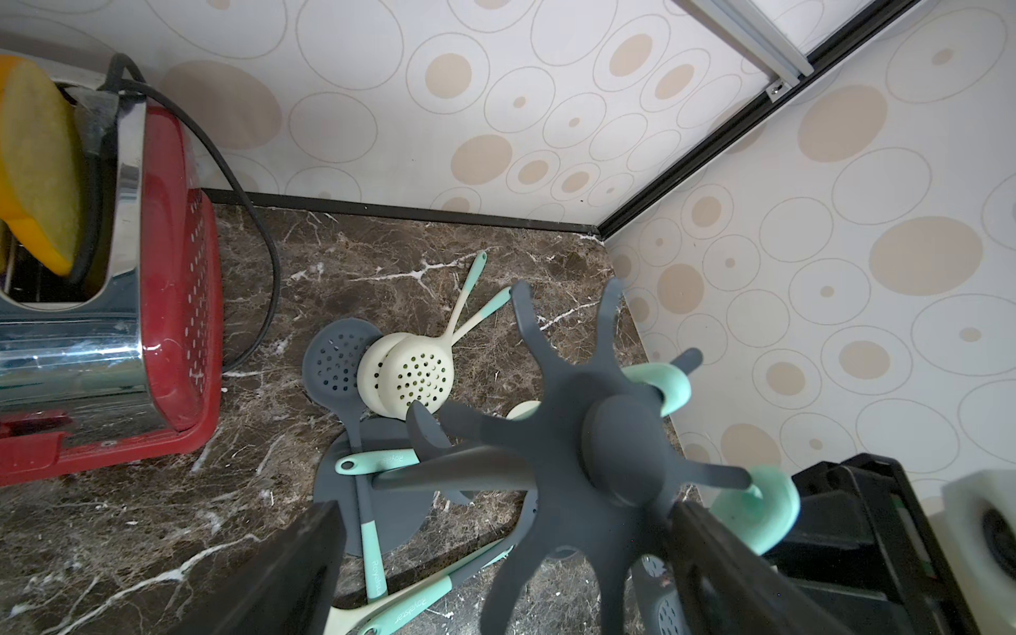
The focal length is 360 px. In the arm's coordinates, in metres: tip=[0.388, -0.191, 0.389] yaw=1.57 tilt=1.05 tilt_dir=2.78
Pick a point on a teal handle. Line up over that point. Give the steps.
Teal handle: pixel (368, 530)
Going straight down, the gripper lands at: (321, 515)
Error right in the image ~ 0.049 m
Error up in the image ~ -0.014 m
Image right, in the arm's axes = (cos(yaw), sin(yaw)) = (cos(1.57), sin(1.57)) = (0.001, 1.000)
Image up, in the arm's axes = (-sin(yaw), cos(yaw)) = (-1.000, 0.001)
Move = error right * image right + error up * image up = 0.049 * (0.001, 1.000) + (-0.014) * (-1.000, 0.001) = (0.014, 0.049) m
Target = tip + move = (0.388, -0.191) + (0.014, 0.049) = (0.402, -0.142) m
Distance to move = sqrt(0.014**2 + 0.049**2) = 0.051 m
Lined up already (within 0.02 m)? 0.051 >= 0.02, so no
